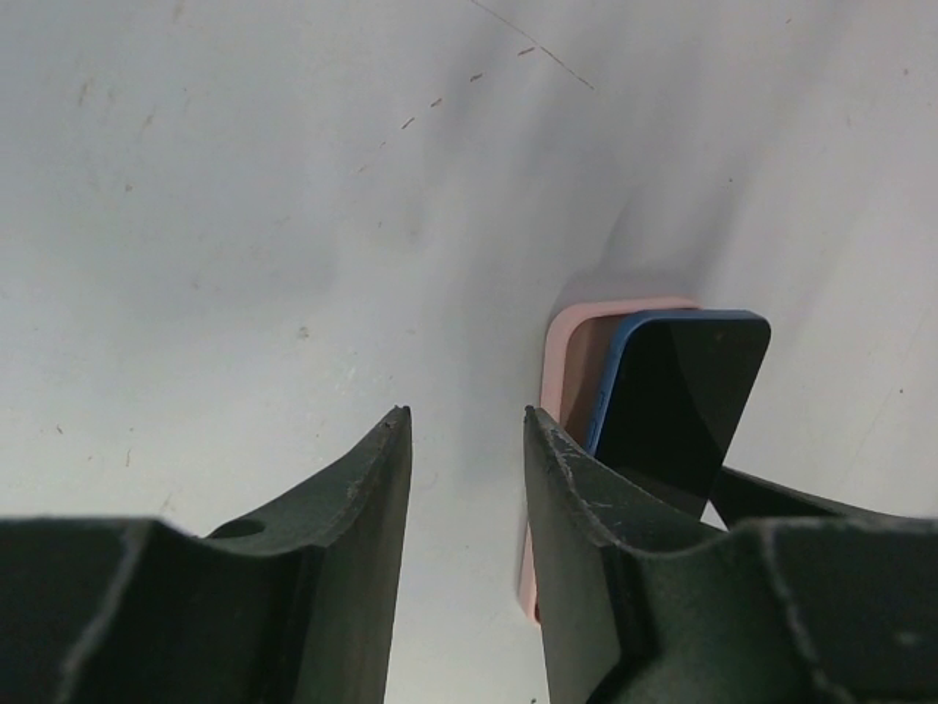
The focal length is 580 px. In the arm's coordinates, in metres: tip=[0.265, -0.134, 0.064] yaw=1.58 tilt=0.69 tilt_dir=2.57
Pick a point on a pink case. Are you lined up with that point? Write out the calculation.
Pink case: pixel (581, 330)
Where the gripper would land, going straight down: (401, 352)
Offset right in the image ≈ 0.066 m
Offset up in the image ≈ 0.002 m
Image right, in the arm's axes = (cos(yaw), sin(yaw)) = (cos(1.58), sin(1.58)) = (-0.009, 1.000)
Image up, in the arm's axes = (-sin(yaw), cos(yaw)) = (-1.000, -0.009)
Move = offset right * image right + offset up * image up = 0.066 * (-0.009, 1.000) + 0.002 * (-1.000, -0.009) = (-0.003, 0.066) m
New position = tip + move = (0.265, -0.134) + (-0.003, 0.066) = (0.262, -0.068) m
Length of the move = sqrt((-0.003)^2 + 0.066^2) = 0.066 m
Lined up (within 0.02 m)? 0.066 >= 0.02, so no
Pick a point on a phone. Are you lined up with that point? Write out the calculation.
Phone: pixel (682, 367)
Where the gripper would land, going straight down: (401, 352)
Offset right in the image ≈ 0.101 m
Offset up in the image ≈ -0.013 m
Image right, in the arm's axes = (cos(yaw), sin(yaw)) = (cos(1.58), sin(1.58)) = (-0.009, 1.000)
Image up, in the arm's axes = (-sin(yaw), cos(yaw)) = (-1.000, -0.009)
Move = offset right * image right + offset up * image up = 0.101 * (-0.009, 1.000) + (-0.013) * (-1.000, -0.009) = (0.012, 0.101) m
New position = tip + move = (0.265, -0.134) + (0.012, 0.101) = (0.277, -0.033) m
Length of the move = sqrt(0.012^2 + 0.101^2) = 0.102 m
Lined up (within 0.02 m)? 0.102 >= 0.02, so no
